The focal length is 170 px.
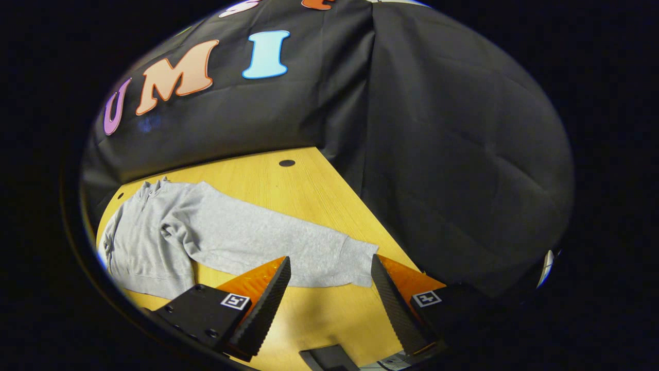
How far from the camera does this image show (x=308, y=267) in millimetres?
238

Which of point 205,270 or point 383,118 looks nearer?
point 205,270

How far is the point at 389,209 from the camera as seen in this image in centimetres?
78.3

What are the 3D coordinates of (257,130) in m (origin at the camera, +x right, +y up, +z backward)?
(-0.283, 0.263, -0.566)

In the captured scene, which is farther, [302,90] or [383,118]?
[383,118]

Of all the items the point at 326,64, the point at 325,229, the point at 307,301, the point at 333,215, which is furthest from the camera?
the point at 326,64

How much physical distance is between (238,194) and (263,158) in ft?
0.824

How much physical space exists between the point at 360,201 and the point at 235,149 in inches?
20.91

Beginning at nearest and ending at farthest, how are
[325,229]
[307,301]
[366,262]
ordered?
[307,301] < [366,262] < [325,229]

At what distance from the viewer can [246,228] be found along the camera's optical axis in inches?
11.59

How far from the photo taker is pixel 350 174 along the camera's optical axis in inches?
34.83

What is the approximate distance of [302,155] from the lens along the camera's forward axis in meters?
0.624

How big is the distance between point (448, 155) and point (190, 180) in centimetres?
91.5

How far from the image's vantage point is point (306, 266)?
0.785 ft

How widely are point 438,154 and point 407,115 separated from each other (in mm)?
217

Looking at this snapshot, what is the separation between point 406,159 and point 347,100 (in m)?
0.402

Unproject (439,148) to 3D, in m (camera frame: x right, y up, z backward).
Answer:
(0.398, 0.172, -0.489)

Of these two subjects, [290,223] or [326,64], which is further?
[326,64]

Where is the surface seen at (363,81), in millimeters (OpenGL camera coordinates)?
(163, 601, -632)

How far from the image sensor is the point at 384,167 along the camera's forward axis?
2.445 feet

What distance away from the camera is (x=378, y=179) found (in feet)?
2.637

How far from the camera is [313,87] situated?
1.839 feet

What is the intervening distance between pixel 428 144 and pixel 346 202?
0.423 m
